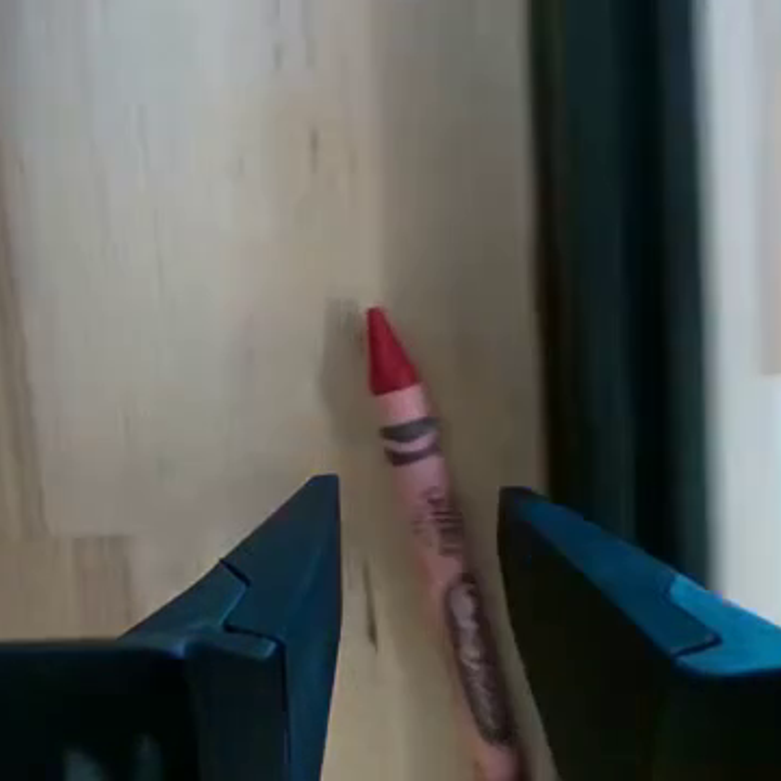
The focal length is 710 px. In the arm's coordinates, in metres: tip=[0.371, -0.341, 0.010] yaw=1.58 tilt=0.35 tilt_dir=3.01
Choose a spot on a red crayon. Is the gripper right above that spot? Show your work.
Red crayon: at (417, 465)
Going straight down, the gripper lands at: (433, 503)
Offset right in the image ≈ -0.002 m
Offset up in the image ≈ 0.007 m
Image right, in the arm's axes = (cos(yaw), sin(yaw)) = (cos(1.58), sin(1.58)) = (-0.009, 1.000)
Image up, in the arm's axes = (-sin(yaw), cos(yaw)) = (-1.000, -0.009)
Move = offset right × image right + offset up × image up = -0.002 × (-0.009, 1.000) + 0.007 × (-1.000, -0.009) = (-0.007, -0.002) m
Goal = tip + move = (0.371, -0.341) + (-0.007, -0.002) = (0.364, -0.343) m
Distance to move = √((-0.007)² + (-0.002)²) = 0.007 m
Lined up (within 0.02 m)? 0.007 < 0.02, so yes
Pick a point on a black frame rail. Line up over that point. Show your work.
Black frame rail: at (612, 261)
Going straight down, the gripper lands at: (433, 503)
Offset right in the image ≈ 0.026 m
Offset up in the image ≈ 0.039 m
Image right, in the arm's axes = (cos(yaw), sin(yaw)) = (cos(1.58), sin(1.58)) = (-0.009, 1.000)
Image up, in the arm's axes = (-sin(yaw), cos(yaw)) = (-1.000, -0.009)
Move = offset right × image right + offset up × image up = 0.026 × (-0.009, 1.000) + 0.039 × (-1.000, -0.009) = (-0.039, 0.026) m
Goal = tip + move = (0.371, -0.341) + (-0.039, 0.026) = (0.332, -0.315) m
Distance to move = √((-0.039)² + 0.026²) = 0.047 m
Lined up before the move (within 0.02 m)? 0.047 ≥ 0.02, so no
